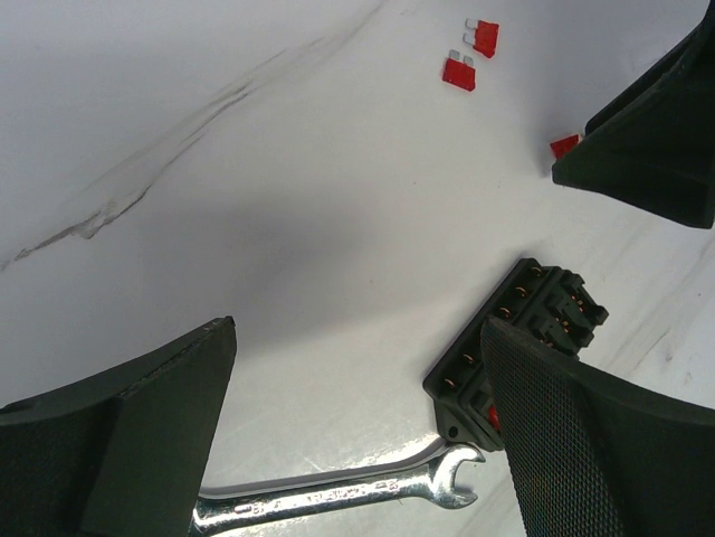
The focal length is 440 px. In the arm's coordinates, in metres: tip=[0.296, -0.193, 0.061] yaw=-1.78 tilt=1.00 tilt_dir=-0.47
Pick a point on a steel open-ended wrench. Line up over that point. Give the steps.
Steel open-ended wrench: at (426, 476)
Spot straight below the gripper: (300, 317)
Error right in the image: about 0.061 m
Error up in the image: about -0.077 m
Image right, in the arm's axes = (cos(yaw), sin(yaw)) = (cos(-1.78), sin(-1.78)) = (-0.208, -0.978)
Image up, in the arm's axes = (-sin(yaw), cos(yaw)) = (0.978, -0.208)
Move = error right * image right + error up * image up = 0.061 * (-0.208, -0.978) + (-0.077) * (0.978, -0.208) = (-0.088, -0.044) m
Target = tip + move = (0.296, -0.193) + (-0.088, -0.044) = (0.208, -0.237) m
Distance to move = sqrt((-0.088)^2 + (-0.044)^2) = 0.098 m
Lined up before the move (within 0.02 m)? 0.098 >= 0.02, so no
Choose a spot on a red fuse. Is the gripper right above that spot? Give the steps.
Red fuse: at (460, 73)
Spot straight below the gripper: (300, 317)
Error right in the image: about 0.086 m
Error up in the image: about 0.130 m
Image right, in the arm's axes = (cos(yaw), sin(yaw)) = (cos(-1.78), sin(-1.78)) = (-0.208, -0.978)
Image up, in the arm's axes = (-sin(yaw), cos(yaw)) = (0.978, -0.208)
Move = error right * image right + error up * image up = 0.086 * (-0.208, -0.978) + 0.130 * (0.978, -0.208) = (0.109, -0.111) m
Target = tip + move = (0.296, -0.193) + (0.109, -0.111) = (0.405, -0.304) m
Distance to move = sqrt(0.109^2 + (-0.111)^2) = 0.156 m
Lined up (within 0.02 m)? 0.156 >= 0.02, so no
